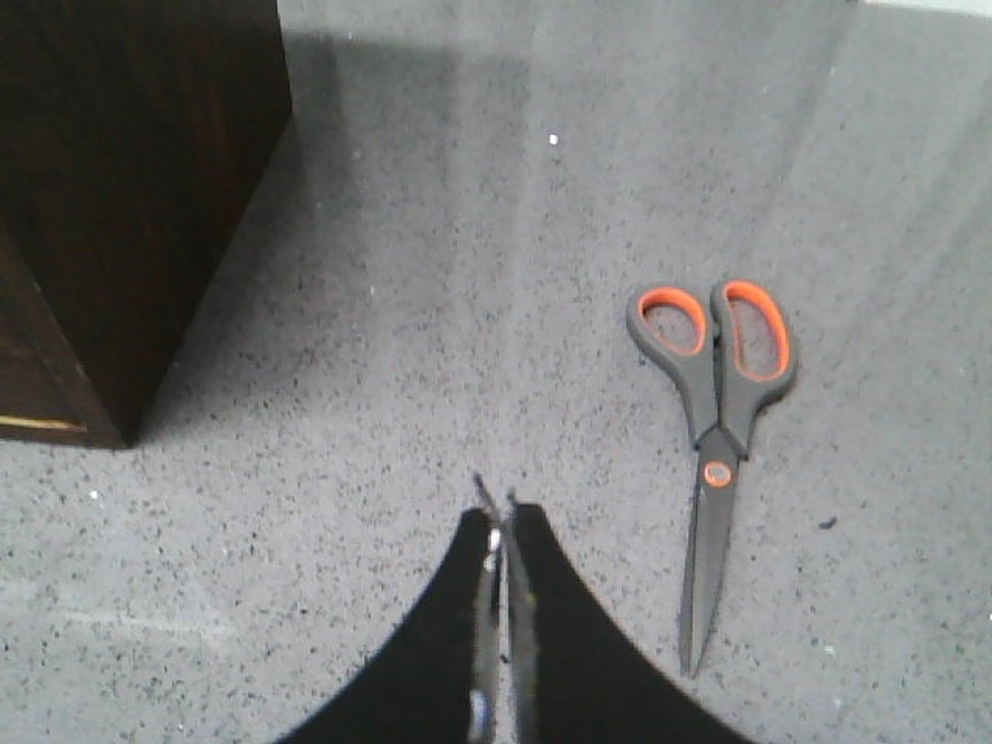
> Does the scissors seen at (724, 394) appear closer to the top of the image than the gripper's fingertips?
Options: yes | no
yes
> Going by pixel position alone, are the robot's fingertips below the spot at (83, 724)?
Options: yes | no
no
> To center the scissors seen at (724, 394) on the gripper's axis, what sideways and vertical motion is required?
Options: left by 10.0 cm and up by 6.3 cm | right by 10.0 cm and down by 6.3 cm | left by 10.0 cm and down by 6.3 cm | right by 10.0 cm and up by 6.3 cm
right by 10.0 cm and down by 6.3 cm
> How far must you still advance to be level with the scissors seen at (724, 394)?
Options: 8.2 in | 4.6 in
8.2 in
